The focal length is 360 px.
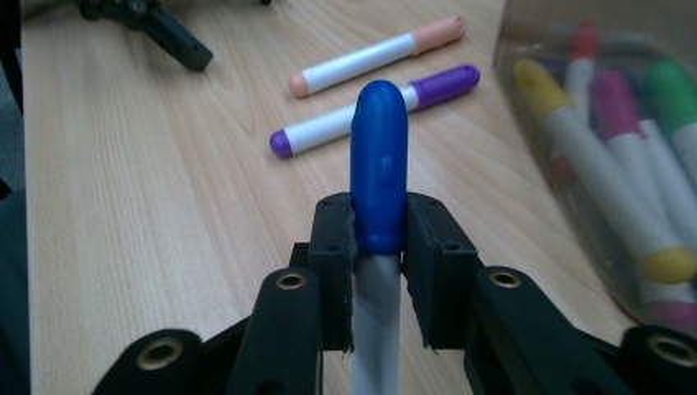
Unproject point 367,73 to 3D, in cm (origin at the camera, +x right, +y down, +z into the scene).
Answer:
(1.3, -8.4, 24.2)

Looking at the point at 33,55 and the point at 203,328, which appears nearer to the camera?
the point at 203,328

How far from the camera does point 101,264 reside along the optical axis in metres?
0.170

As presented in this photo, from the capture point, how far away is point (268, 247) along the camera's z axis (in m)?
0.173

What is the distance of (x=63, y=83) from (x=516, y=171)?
30.1 cm

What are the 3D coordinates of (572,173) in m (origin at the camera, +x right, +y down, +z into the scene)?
(0.106, -0.011, 0.167)

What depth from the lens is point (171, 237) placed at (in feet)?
0.581

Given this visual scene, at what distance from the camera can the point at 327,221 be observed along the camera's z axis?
89 millimetres

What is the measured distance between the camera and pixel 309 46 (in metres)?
0.262

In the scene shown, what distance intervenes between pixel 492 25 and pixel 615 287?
20.6cm

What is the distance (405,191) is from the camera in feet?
0.337

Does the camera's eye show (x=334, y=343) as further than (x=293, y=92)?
No

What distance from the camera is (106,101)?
0.234m

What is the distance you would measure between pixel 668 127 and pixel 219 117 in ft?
0.803

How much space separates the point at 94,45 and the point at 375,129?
283 mm

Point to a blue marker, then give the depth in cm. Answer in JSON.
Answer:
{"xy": [378, 165], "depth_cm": 9.6}

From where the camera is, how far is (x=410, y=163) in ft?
0.651
